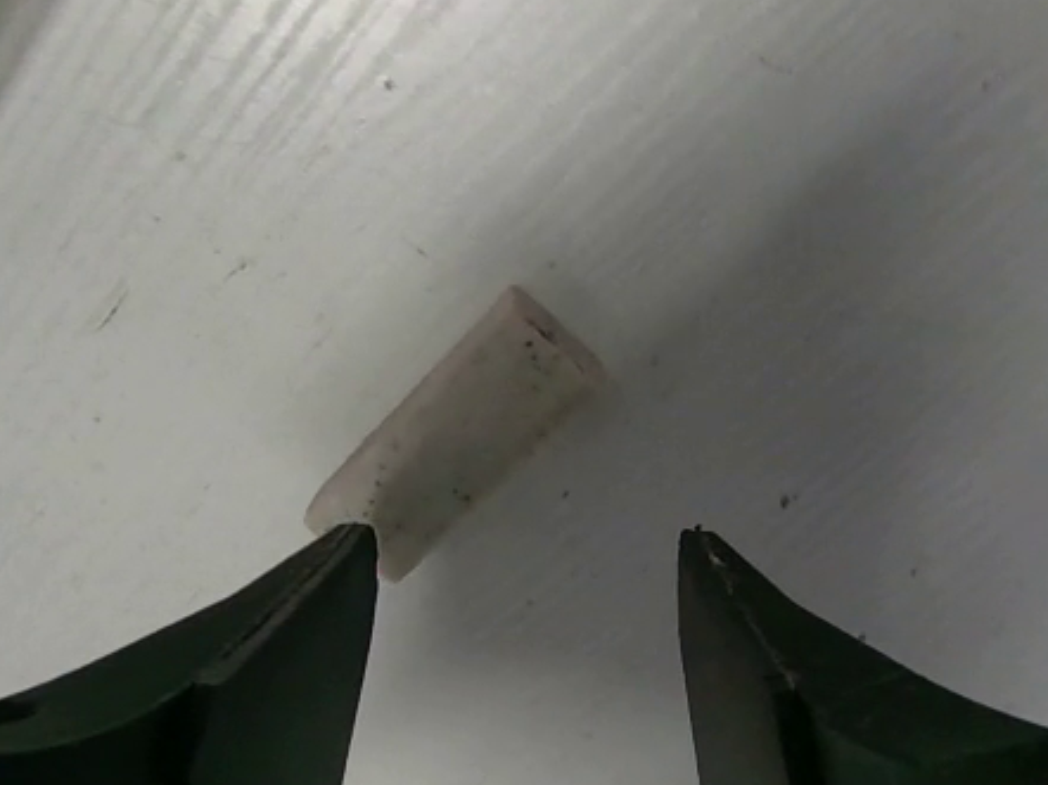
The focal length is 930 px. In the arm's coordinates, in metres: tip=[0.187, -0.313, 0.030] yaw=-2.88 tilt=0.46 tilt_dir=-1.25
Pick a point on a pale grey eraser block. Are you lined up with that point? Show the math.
Pale grey eraser block: at (454, 430)
Spot straight below the gripper: (529, 494)
Gap right in the image ~ -0.011 m
Gap up in the image ~ 0.017 m
Image right, in the arm's axes = (cos(yaw), sin(yaw)) = (cos(-2.88), sin(-2.88)) = (-0.966, -0.259)
Image up, in the arm's axes = (-sin(yaw), cos(yaw)) = (0.259, -0.966)
Move = gap right * image right + gap up * image up = -0.011 * (-0.966, -0.259) + 0.017 * (0.259, -0.966) = (0.015, -0.014) m
Target = tip + move = (0.187, -0.313) + (0.015, -0.014) = (0.202, -0.327) m
Length of the move = sqrt(0.015**2 + (-0.014)**2) = 0.021 m
Lined up (within 0.02 m)? 0.021 >= 0.02, so no
